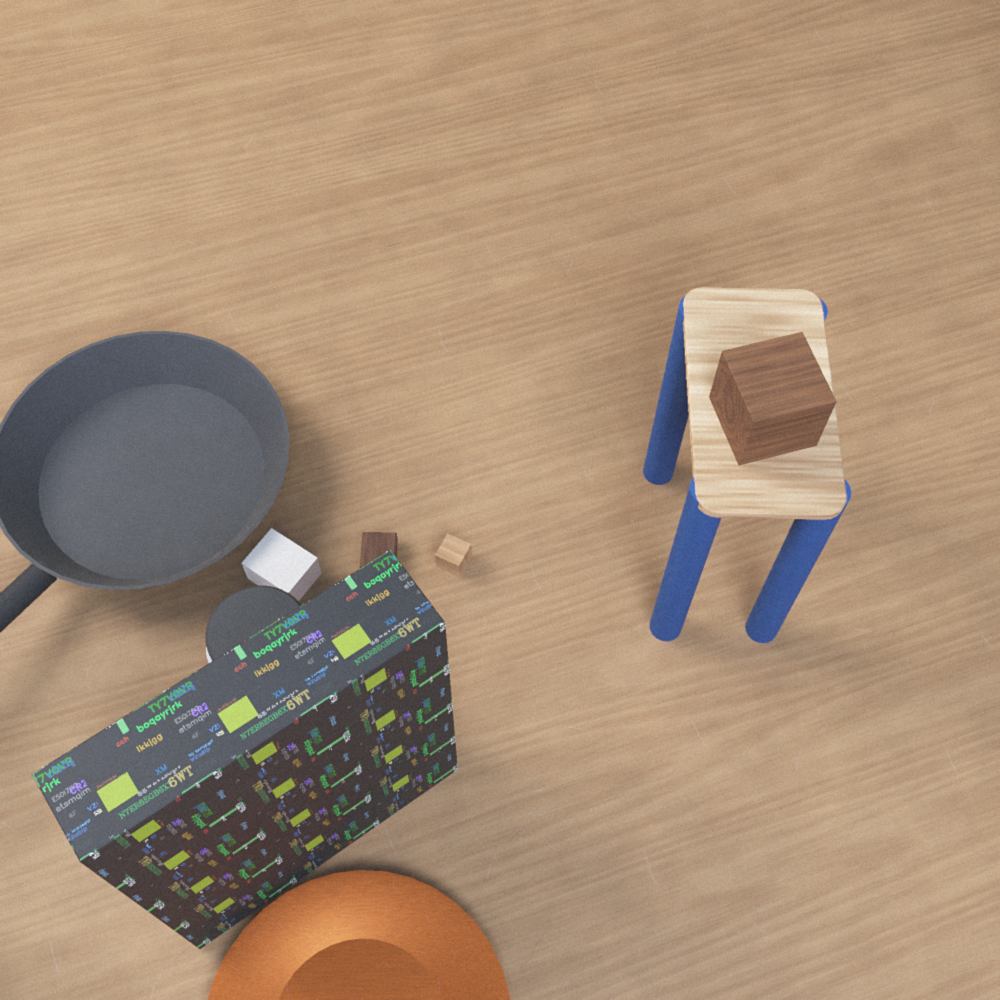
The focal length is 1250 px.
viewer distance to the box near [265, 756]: 0.663 meters.
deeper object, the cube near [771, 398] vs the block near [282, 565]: The block.
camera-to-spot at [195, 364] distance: 1.070 meters.
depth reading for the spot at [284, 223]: 1.173 meters.
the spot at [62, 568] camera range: 0.972 meters.
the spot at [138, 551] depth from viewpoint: 1.008 meters.
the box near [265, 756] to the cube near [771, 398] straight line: 0.359 meters.
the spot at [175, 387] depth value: 1.082 meters.
